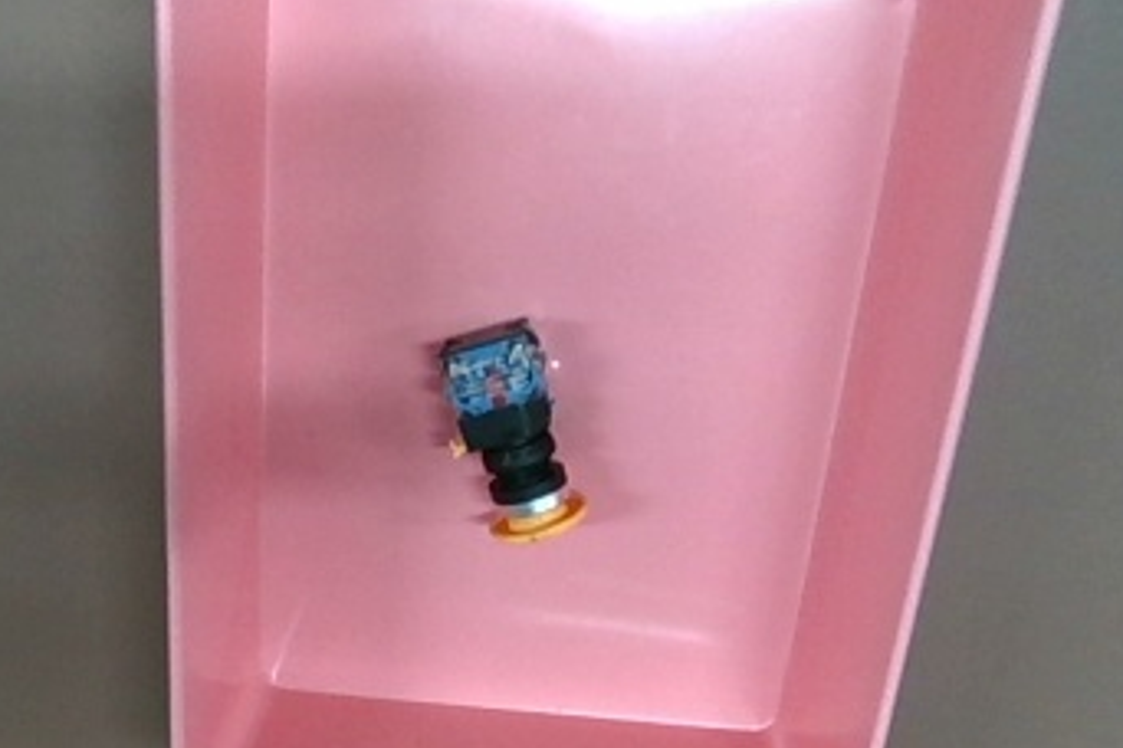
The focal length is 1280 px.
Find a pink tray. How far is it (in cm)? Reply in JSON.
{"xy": [701, 132], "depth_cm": 44.3}
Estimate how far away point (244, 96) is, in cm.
42.6
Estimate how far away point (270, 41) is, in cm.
44.1
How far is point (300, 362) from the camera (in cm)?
48.8
